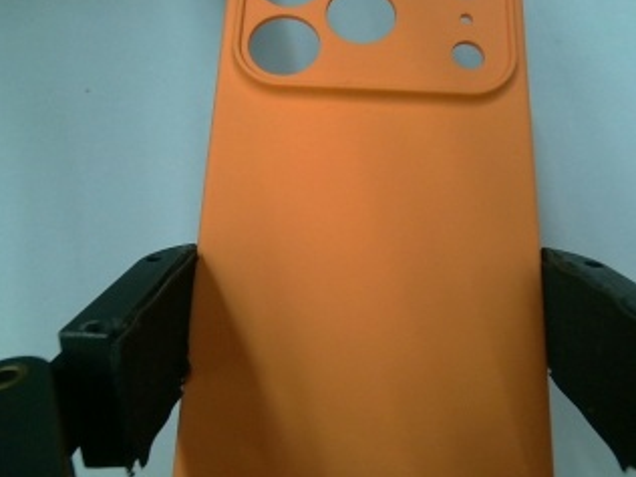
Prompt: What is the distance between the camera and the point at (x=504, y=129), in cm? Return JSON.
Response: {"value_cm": 9}

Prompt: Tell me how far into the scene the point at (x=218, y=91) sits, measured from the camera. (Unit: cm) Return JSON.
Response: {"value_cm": 9}

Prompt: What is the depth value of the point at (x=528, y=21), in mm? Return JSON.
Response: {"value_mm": 188}

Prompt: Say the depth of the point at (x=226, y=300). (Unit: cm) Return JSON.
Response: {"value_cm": 8}

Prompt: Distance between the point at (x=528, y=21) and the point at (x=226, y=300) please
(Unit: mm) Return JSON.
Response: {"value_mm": 185}

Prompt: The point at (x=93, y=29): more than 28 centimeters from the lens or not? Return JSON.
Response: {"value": false}

